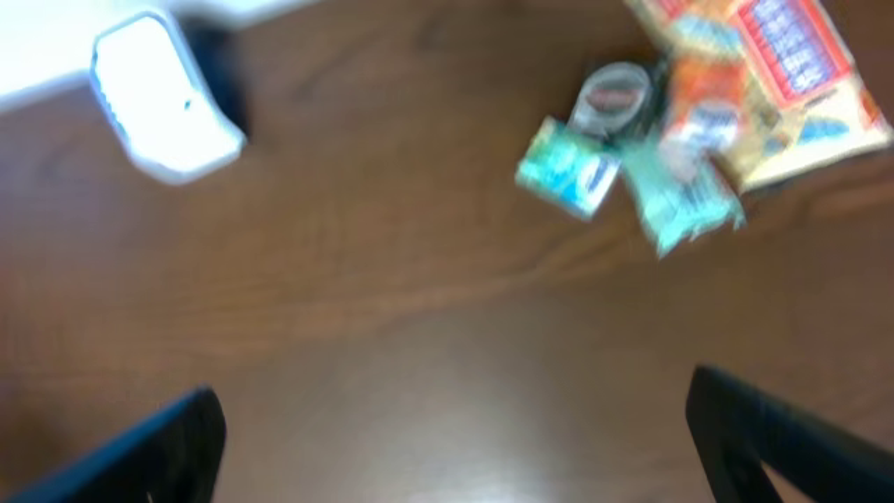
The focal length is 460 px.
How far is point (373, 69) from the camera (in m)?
0.46
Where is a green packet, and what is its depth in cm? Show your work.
Pixel: (569, 166)
Edge pixels: (530, 148), (608, 190)
Apparent size = √((608 - 530)² + (190 - 148)²) = 89 px
Actual size ≈ 7.5 cm
Depth = focal length · actual size / apparent size = 460 · 7.5 / 89 = 38.8 cm
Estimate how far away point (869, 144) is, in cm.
34.0
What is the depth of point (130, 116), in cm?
40.6
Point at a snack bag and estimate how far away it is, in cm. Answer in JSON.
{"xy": [815, 123], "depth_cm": 33.5}
